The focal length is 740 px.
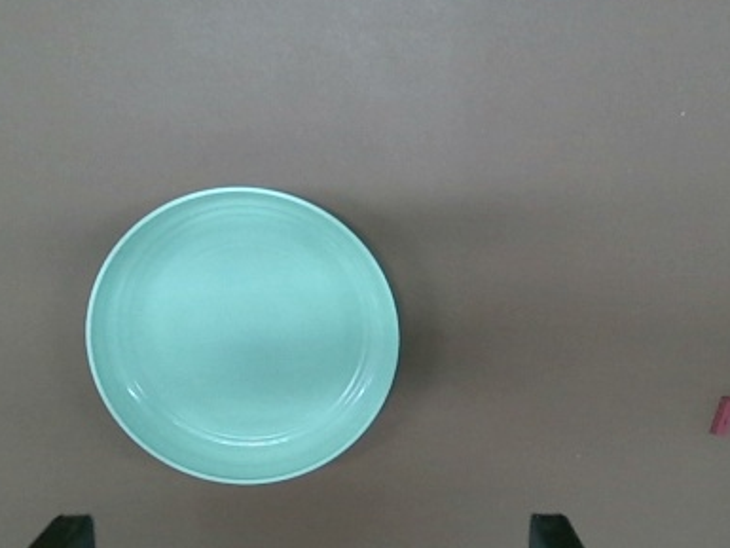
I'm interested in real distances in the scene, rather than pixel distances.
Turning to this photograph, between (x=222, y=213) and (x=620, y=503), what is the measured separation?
348 millimetres

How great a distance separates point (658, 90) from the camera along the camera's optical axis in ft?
1.536

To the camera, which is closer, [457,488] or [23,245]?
[23,245]

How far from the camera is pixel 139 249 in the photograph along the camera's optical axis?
0.462 m

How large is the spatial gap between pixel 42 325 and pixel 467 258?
285mm

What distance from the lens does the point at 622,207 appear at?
1.590 feet

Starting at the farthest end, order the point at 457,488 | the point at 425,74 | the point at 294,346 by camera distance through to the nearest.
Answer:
the point at 457,488 > the point at 294,346 > the point at 425,74

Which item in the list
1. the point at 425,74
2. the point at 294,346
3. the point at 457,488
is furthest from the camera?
the point at 457,488

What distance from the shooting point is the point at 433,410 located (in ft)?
1.677

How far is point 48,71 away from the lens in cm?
45.0

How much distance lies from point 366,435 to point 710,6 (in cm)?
35.9

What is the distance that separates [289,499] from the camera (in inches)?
20.54

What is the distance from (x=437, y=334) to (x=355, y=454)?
0.336 ft

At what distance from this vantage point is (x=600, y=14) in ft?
1.498

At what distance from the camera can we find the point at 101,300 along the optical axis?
462 mm

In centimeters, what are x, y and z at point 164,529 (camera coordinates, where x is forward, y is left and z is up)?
(52.3, 14.3, -18.1)

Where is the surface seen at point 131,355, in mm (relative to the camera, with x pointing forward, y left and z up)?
(481, 153, -53)

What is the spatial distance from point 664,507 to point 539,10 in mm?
359

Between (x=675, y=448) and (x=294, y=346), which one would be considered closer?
(x=294, y=346)

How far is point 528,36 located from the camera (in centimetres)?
45.8

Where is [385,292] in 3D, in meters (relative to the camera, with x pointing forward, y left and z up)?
(0.470, -0.013, -0.012)

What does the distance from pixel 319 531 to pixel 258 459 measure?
76 millimetres
